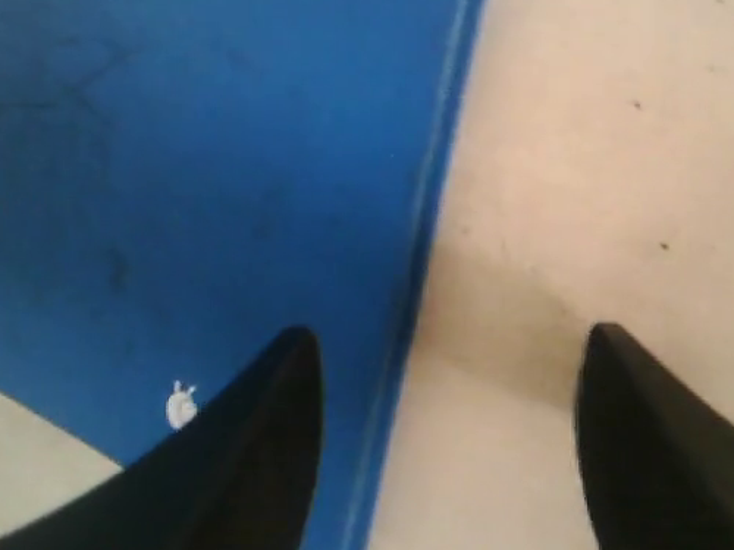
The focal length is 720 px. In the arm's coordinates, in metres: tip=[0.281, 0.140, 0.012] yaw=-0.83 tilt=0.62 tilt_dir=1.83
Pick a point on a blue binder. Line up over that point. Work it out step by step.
Blue binder: at (225, 46)
Spot straight below the gripper: (506, 344)
Gap right in the image ≈ -0.068 m
Gap up in the image ≈ 0.059 m
Image right, in the arm's axes = (cos(yaw), sin(yaw)) = (cos(-0.83), sin(-0.83)) = (0.675, -0.738)
Image up, in the arm's axes = (-sin(yaw), cos(yaw)) = (0.738, 0.675)
Move = gap right × image right + gap up × image up = -0.068 × (0.675, -0.738) + 0.059 × (0.738, 0.675) = (-0.002, 0.090) m
New position = tip + move = (0.281, 0.140) + (-0.002, 0.090) = (0.279, 0.230) m
Distance to move = √((-0.002)² + 0.090²) = 0.090 m
Lined up before the move (within 0.02 m)? 0.090 ≥ 0.02, so no
